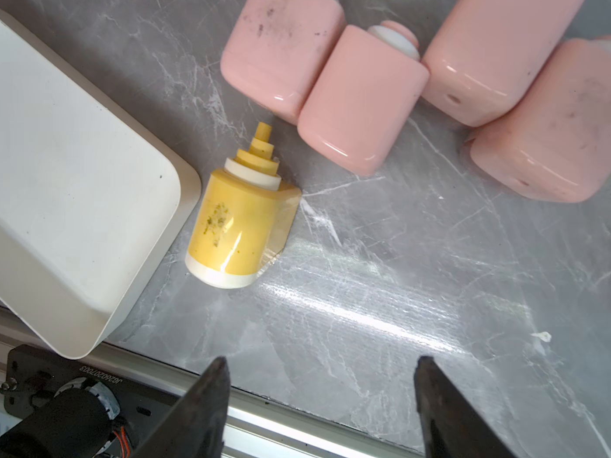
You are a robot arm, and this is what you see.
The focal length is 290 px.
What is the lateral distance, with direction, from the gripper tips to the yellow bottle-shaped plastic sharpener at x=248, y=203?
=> 4.3 centimeters left
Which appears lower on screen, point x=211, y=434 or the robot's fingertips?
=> point x=211, y=434
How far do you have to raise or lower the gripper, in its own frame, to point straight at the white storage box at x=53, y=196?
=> 2.9 centimeters down
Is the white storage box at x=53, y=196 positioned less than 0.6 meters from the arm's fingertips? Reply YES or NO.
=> YES
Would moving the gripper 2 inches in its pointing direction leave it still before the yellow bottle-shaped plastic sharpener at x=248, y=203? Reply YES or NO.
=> YES
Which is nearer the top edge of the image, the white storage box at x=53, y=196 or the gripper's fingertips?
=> the white storage box at x=53, y=196
